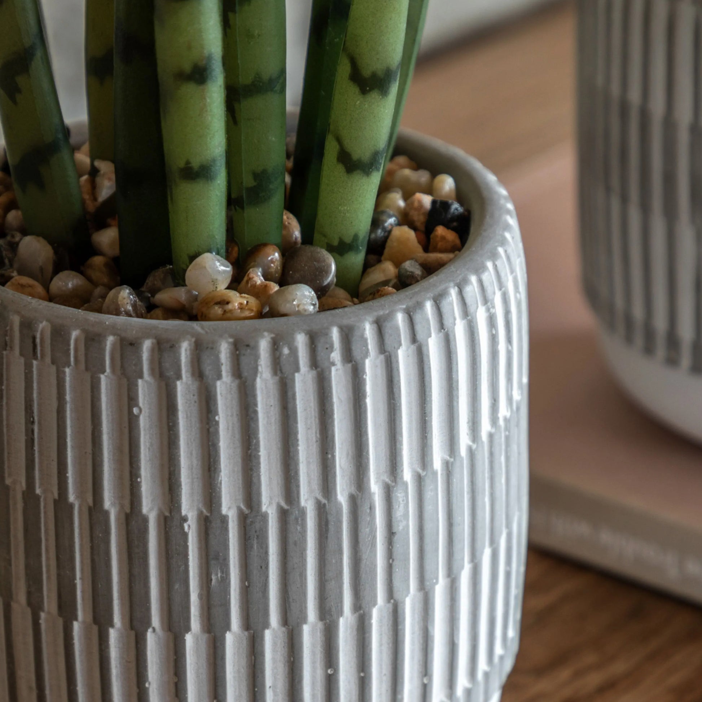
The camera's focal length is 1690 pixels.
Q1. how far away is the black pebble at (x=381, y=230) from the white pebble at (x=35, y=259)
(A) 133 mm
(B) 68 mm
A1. B

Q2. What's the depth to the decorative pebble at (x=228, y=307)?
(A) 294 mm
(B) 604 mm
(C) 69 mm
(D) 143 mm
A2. A

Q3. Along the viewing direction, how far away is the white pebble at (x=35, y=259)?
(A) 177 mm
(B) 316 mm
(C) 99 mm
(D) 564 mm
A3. B

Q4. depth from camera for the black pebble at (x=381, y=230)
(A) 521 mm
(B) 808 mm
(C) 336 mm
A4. C

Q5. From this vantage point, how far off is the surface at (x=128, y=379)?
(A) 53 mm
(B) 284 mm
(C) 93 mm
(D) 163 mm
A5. B

